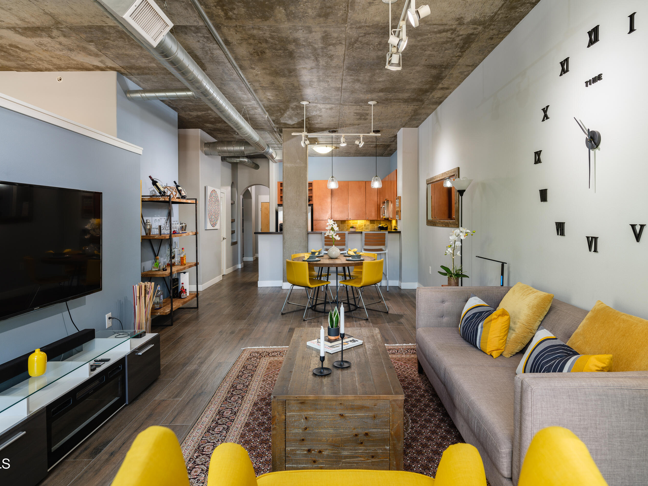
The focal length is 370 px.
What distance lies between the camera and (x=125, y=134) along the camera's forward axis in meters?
4.69

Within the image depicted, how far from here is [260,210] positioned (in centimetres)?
1289

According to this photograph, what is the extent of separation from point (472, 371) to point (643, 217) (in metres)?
1.26

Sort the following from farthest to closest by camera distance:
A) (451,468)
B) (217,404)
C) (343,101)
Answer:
(343,101) > (217,404) > (451,468)

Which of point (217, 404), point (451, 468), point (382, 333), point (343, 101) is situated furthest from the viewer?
point (343, 101)

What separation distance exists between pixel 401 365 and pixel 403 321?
4.98ft

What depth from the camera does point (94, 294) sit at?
3.25 meters

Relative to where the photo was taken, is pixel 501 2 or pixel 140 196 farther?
pixel 140 196

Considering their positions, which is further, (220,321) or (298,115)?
(298,115)

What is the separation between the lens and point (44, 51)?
398 cm

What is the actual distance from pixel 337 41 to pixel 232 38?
1.06 m

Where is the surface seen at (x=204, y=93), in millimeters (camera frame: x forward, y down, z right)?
(4161, -1686, -1352)

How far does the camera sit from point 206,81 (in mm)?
4016

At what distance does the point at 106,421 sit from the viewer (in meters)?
2.50

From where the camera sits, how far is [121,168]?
3.62 m

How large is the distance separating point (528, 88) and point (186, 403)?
3740 millimetres

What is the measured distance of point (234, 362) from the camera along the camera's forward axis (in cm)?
354

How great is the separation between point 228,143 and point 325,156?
2.95 metres

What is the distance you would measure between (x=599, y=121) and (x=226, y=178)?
841cm

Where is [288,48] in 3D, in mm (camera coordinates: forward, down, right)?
(3899, -2056, -376)

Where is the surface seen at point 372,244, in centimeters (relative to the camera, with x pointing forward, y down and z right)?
(748, 3, 98)

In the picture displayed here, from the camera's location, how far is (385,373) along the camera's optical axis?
7.03 feet

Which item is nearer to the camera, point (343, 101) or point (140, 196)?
point (140, 196)
